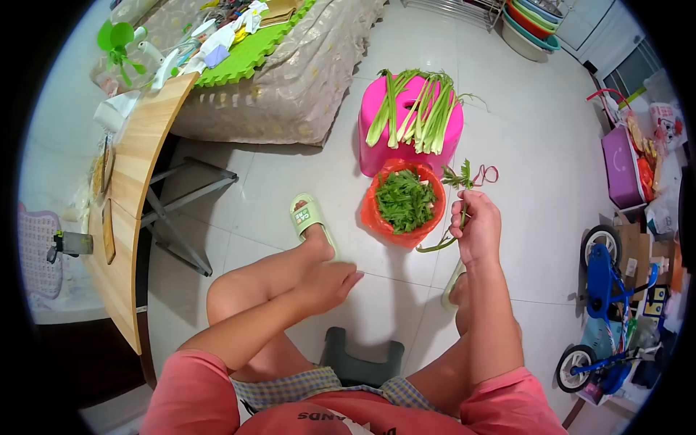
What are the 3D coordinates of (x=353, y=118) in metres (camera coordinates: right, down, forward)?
(-0.023, -0.398, 0.836)

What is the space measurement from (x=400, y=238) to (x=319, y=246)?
0.244m

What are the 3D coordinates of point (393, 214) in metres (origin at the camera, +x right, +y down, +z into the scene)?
(0.091, -0.009, 0.588)

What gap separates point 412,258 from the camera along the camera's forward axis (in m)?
0.764

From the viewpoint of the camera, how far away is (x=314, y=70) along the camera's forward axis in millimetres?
486

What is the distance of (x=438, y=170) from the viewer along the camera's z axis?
0.639 meters

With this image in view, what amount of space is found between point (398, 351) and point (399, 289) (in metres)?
0.230

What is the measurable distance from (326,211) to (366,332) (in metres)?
0.473

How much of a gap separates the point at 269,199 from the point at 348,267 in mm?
619

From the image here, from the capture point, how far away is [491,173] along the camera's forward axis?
30.63 inches

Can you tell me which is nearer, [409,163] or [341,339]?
[409,163]

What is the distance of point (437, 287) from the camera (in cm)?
73.5

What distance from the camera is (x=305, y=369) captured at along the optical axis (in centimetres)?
38.1

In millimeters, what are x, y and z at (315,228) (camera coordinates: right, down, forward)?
(-137, 36, 700)

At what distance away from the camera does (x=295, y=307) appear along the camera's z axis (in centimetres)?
29.3

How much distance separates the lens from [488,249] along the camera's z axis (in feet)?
0.794

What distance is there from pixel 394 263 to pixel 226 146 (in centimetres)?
85.9

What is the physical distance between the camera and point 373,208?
1.976ft

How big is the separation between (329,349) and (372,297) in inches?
9.75
